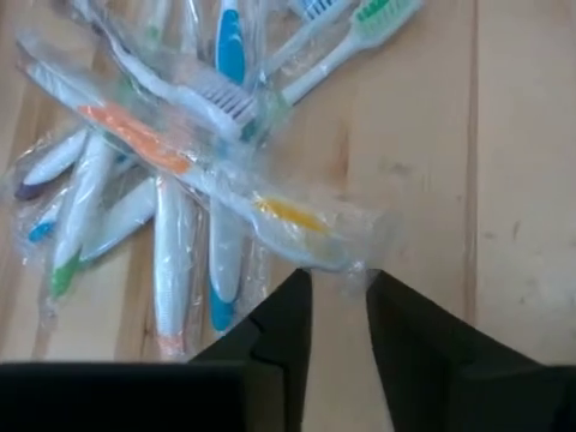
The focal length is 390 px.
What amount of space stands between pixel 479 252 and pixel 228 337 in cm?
8.9

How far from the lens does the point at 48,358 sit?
6.61 inches

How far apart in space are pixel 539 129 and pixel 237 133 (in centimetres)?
9.9

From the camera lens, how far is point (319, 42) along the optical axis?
156mm

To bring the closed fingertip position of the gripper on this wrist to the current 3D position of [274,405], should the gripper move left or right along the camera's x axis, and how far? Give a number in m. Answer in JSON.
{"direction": "left", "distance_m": 0.017}

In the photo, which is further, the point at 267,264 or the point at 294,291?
the point at 267,264

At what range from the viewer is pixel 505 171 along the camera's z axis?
0.123 m

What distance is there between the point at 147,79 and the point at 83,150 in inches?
1.66

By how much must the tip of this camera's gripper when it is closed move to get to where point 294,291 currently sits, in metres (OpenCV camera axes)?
(-0.013, -0.002, -0.020)

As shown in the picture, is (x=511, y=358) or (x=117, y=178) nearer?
(x=511, y=358)

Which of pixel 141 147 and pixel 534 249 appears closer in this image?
pixel 534 249

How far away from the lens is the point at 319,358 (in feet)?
0.427

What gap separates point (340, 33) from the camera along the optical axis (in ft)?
0.502

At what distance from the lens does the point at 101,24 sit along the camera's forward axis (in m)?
0.192

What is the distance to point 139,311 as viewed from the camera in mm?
158

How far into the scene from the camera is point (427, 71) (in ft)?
0.454

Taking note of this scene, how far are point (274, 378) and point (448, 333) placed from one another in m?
0.034

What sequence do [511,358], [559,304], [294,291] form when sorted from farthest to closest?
[559,304] → [294,291] → [511,358]

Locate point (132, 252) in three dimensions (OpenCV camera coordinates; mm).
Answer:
(-65, 15, 165)

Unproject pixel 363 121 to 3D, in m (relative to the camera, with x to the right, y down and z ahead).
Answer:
(0.028, -0.035, 0.143)

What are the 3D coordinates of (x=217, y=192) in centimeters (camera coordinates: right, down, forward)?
(-2.4, -0.8, 13.6)

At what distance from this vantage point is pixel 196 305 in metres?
0.149

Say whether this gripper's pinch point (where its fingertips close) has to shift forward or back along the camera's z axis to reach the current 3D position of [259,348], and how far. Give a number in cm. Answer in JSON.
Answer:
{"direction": "back", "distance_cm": 4.6}

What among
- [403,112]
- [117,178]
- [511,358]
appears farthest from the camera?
[117,178]

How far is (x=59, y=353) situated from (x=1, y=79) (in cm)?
15.5

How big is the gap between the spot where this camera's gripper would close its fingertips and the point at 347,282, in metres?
0.024

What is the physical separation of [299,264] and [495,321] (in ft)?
0.205
